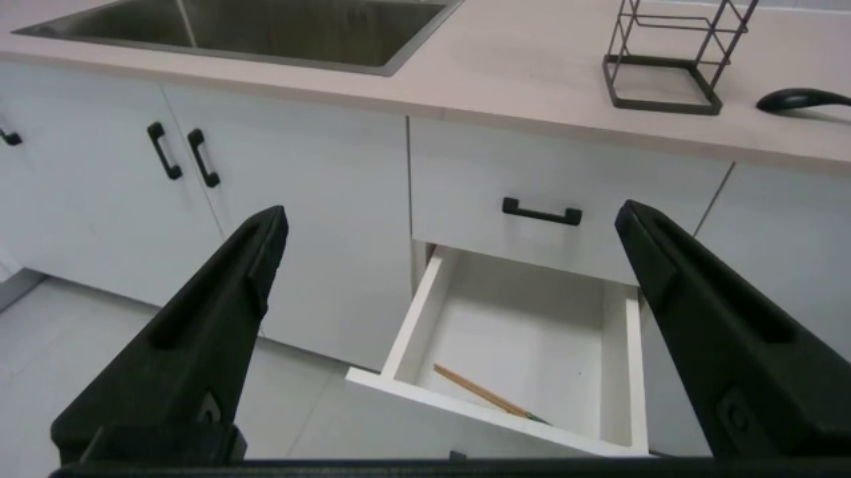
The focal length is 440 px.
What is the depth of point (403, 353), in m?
0.597
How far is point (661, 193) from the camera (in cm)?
52.3
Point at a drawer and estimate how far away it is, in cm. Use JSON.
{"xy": [527, 325], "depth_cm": 77.8}
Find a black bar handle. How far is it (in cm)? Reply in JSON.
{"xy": [154, 130], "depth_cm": 68.4}
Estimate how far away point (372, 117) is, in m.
0.566
